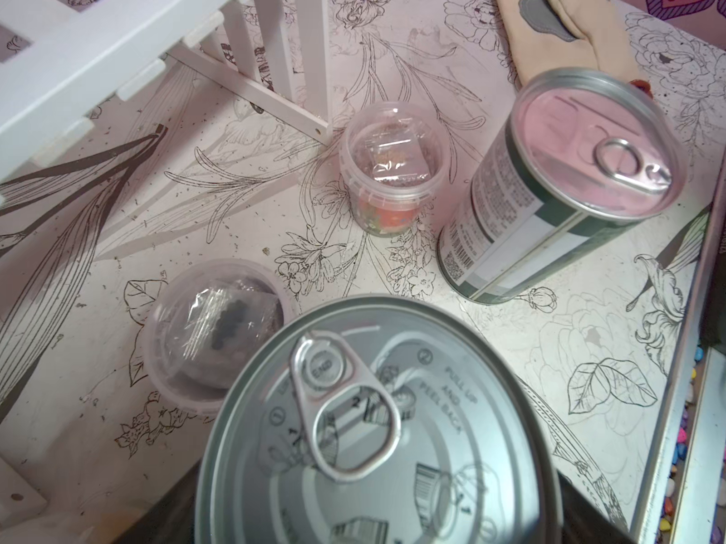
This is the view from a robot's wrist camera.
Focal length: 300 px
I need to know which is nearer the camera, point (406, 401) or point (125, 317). point (406, 401)
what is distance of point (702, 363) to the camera 21.5 centimetres
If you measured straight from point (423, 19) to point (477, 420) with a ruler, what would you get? 38.5 centimetres
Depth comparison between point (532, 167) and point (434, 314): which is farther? point (532, 167)
